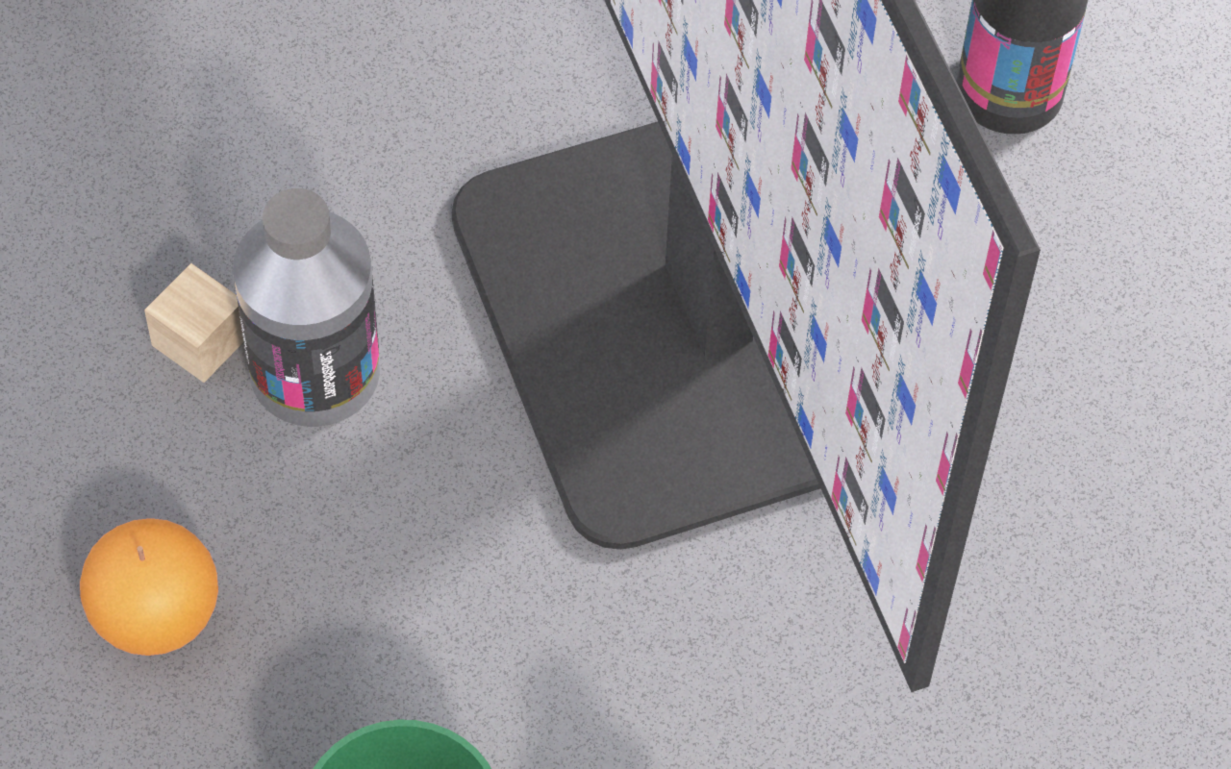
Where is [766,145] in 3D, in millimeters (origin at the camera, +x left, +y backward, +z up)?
(-60, -1287, 96)

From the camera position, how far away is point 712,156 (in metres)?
1.380

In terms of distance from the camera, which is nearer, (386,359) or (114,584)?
(114,584)

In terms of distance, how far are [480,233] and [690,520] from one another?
0.189 m

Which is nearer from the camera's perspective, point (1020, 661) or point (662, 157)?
point (1020, 661)

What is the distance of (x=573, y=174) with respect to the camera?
5.273 feet

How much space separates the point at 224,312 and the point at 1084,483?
42.0cm

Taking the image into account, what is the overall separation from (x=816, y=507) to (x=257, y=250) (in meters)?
0.293

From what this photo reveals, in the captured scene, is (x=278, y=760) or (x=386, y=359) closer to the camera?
(x=278, y=760)

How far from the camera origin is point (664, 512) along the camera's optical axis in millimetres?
1514

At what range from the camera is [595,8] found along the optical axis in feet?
5.480

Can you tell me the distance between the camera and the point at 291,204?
1.443m

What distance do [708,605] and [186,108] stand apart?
1.253ft

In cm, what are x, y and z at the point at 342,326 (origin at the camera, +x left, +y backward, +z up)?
(12.5, -147.5, 2.7)

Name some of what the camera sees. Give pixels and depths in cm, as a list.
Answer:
- block (195,322): 153.3 cm

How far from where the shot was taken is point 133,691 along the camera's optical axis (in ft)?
4.838

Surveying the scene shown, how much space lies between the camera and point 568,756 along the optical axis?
1463 mm

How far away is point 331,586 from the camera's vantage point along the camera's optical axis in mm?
1503
